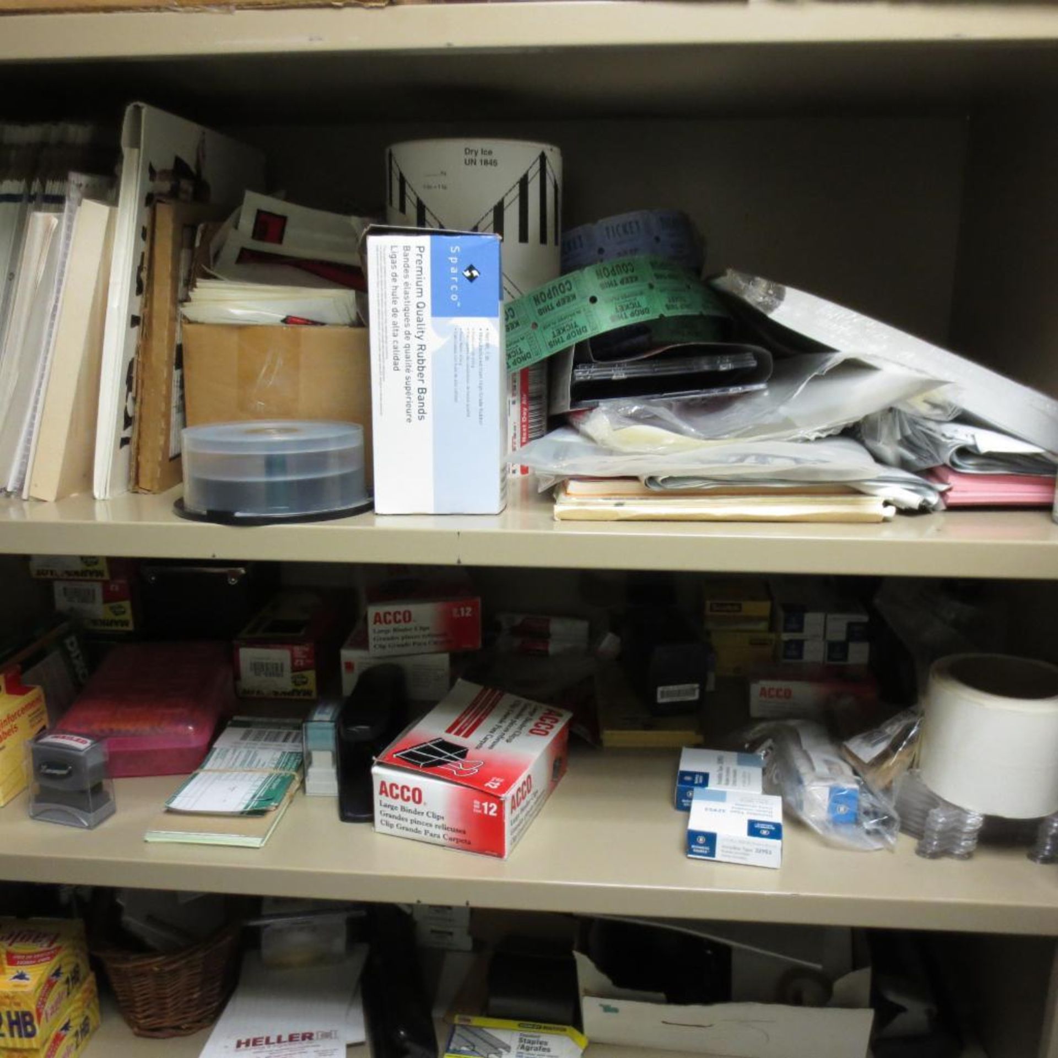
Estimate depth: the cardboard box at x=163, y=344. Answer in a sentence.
From the viewpoint of this photo, the cardboard box at x=163, y=344 is 41.3 inches away.
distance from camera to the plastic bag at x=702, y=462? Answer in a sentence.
From the viewpoint of this photo, the plastic bag at x=702, y=462 is 37.9 inches away.
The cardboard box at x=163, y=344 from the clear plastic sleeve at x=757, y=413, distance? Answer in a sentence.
The 3D distance between the cardboard box at x=163, y=344 and the clear plastic sleeve at x=757, y=413 comes to 17.3 inches.
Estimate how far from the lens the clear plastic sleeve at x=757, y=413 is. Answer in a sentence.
The clear plastic sleeve at x=757, y=413 has a depth from the camera of 39.8 inches.
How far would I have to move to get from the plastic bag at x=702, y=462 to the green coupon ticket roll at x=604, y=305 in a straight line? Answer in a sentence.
The plastic bag at x=702, y=462 and the green coupon ticket roll at x=604, y=305 are 5.6 inches apart.
